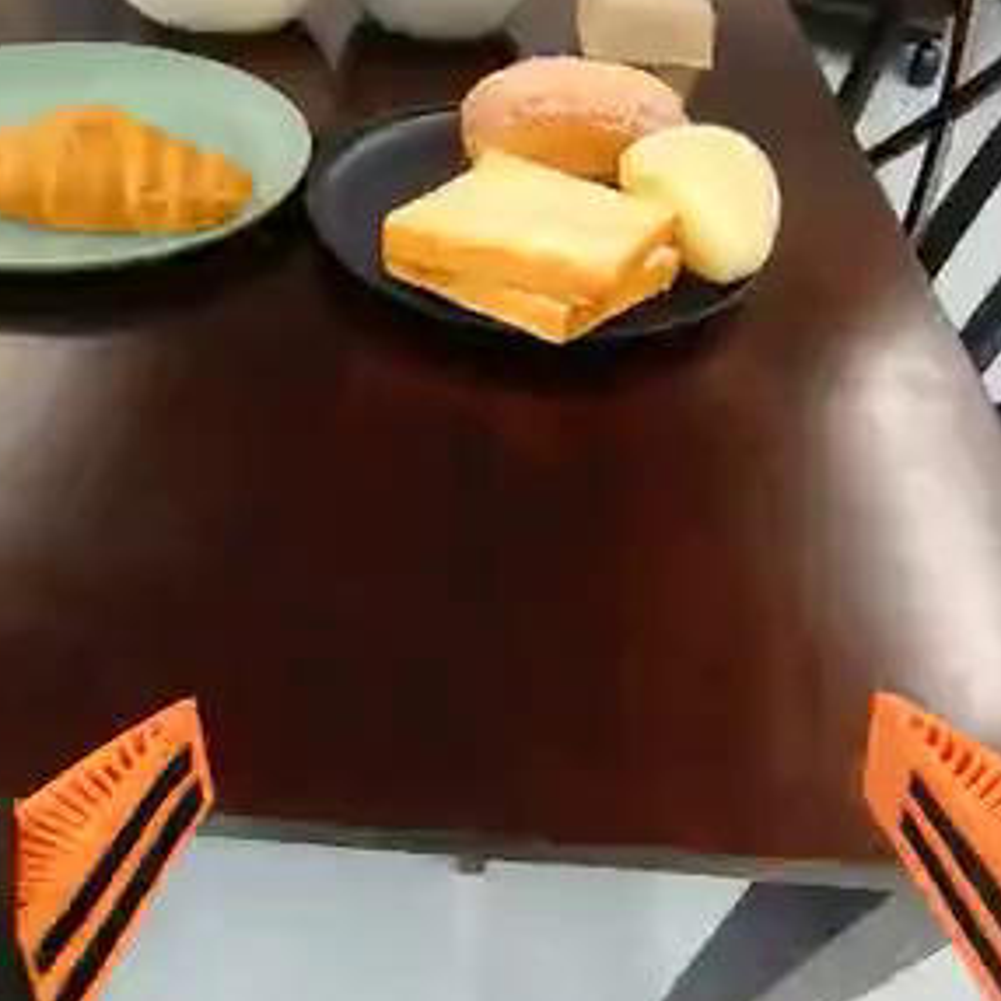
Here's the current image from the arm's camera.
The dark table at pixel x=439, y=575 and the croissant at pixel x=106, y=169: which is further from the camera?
It's the croissant.
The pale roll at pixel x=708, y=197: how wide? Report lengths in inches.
Looks like 2.5 in.
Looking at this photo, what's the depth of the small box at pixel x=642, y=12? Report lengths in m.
The camera is 0.580 m from the small box at pixel x=642, y=12.
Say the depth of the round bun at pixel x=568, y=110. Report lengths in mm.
Maybe 475 mm.
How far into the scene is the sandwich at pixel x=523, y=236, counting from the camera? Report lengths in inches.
The sandwich at pixel x=523, y=236 sits about 14.7 in away.
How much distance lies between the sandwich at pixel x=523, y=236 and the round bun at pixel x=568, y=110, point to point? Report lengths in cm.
The distance is about 15.0 cm.
